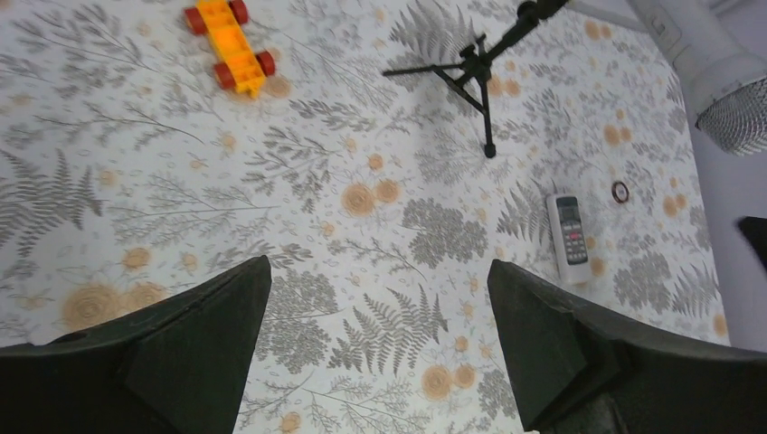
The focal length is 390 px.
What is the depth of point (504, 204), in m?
0.552
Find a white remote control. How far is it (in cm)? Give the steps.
Pixel: (571, 252)
Opposite edges: (561, 194), (576, 283)
Size in the image = √((576 - 561)² + (283 - 194)²) = 90 px
Physical size ≈ 13.5 cm
Distance = focal length · physical size / size in the image = 390 · 13.5 / 90 = 58.5 cm
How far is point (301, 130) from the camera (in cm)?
44.9
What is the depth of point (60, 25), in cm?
36.9
